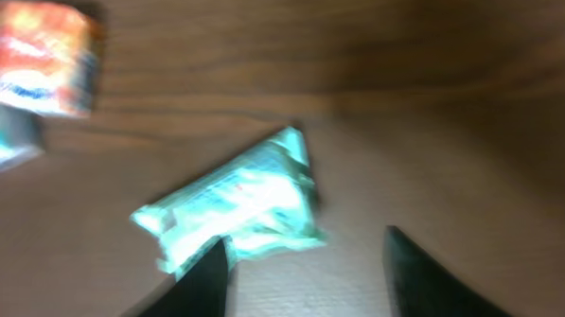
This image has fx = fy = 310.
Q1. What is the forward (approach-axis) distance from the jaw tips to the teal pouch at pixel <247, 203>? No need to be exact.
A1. 9 centimetres in the pointing direction.

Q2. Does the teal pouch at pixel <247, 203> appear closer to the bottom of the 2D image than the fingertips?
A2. No.

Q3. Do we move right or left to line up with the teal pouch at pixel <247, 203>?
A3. I'm going with left.

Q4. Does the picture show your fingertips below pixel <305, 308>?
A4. No.

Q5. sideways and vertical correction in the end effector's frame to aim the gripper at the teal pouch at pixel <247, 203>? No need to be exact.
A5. Move 3 centimetres to the left and 4 centimetres down.

